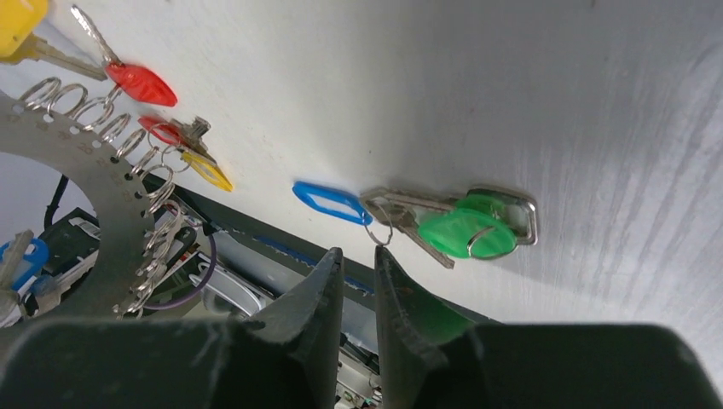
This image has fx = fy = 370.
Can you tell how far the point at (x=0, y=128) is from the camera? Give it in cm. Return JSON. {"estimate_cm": 16.3}
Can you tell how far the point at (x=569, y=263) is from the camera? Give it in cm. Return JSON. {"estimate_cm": 12.2}
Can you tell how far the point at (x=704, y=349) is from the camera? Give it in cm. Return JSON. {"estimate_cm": 12.2}
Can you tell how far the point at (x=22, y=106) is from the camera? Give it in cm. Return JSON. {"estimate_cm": 16.6}
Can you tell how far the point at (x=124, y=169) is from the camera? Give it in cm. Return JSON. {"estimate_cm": 19.8}
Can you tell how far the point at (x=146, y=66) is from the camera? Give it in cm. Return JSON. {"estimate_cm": 16.8}
